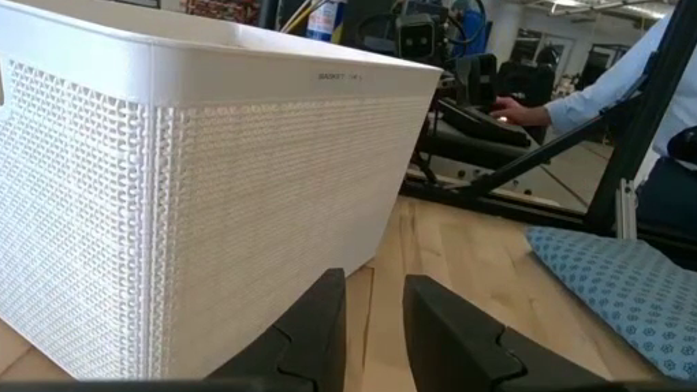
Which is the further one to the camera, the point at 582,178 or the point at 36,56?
the point at 582,178

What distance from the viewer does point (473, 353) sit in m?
0.065

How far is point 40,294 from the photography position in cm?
22.3

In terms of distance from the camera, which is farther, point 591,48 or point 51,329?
point 591,48

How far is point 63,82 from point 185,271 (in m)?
0.086

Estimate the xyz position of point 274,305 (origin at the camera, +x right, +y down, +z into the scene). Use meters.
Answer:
(-0.047, 0.068, 0.272)

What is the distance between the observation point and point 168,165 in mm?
160

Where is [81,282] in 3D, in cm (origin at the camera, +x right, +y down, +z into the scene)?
(-12.3, 3.9, 19.7)

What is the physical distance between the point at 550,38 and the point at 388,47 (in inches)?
162.79

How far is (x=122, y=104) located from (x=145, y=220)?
0.044 meters

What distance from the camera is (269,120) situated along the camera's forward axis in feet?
0.639

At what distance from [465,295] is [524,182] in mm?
376

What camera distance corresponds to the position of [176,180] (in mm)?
164

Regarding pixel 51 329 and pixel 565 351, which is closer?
pixel 51 329

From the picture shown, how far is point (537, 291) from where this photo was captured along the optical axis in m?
0.410

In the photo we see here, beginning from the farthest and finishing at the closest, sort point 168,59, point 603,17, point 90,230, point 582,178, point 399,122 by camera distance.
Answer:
point 603,17
point 582,178
point 399,122
point 90,230
point 168,59

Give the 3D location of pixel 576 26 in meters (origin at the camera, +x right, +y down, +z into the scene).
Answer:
(2.006, -1.494, 3.990)

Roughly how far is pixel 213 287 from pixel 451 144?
59.0 cm

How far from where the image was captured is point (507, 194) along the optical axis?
61.9 centimetres

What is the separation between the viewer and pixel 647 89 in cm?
64.8

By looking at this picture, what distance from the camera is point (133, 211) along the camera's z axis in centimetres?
16.4

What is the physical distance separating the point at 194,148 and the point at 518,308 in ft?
1.045

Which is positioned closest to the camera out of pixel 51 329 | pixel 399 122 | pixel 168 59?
pixel 168 59
